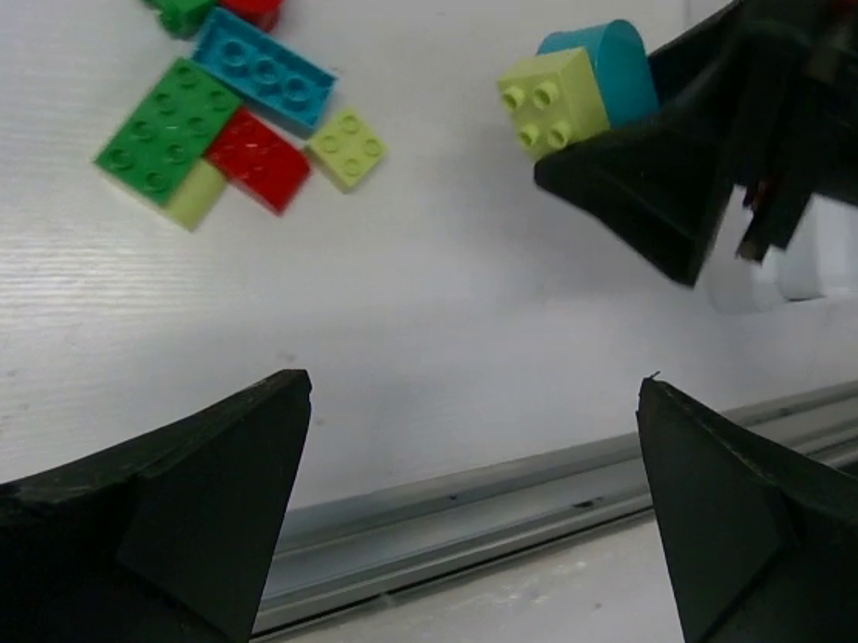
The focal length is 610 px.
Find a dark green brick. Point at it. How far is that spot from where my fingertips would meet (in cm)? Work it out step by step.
Where the fingertips would meet: at (469, 388), depth: about 14.9 cm
Dark green brick: at (183, 113), depth: about 27.4 cm
Ahead = object depth - fingertip depth = 27.4 - 14.9 = 12.5 cm
Right of the fingertips: about -13.6 cm
Down from the fingertips: about -11.1 cm
Straight-line distance = sqrt(ahead^2 + right^2 + down^2) = sqrt(12.5^2 + (-13.6)^2 + (-11.1)^2) = 21.6 cm
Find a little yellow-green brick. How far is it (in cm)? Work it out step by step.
Location: (551, 98)
Edges: (535, 55), (571, 143)
Apparent size = sqrt((571 - 535)^2 + (143 - 55)^2) = 95 px
Actual size: about 3.7 cm
Depth = focal length * actual size / apparent size = 610 * 3.7 / 95 = 23.8 cm
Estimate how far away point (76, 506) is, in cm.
6.9
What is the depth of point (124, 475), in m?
0.082
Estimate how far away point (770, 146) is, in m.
0.176
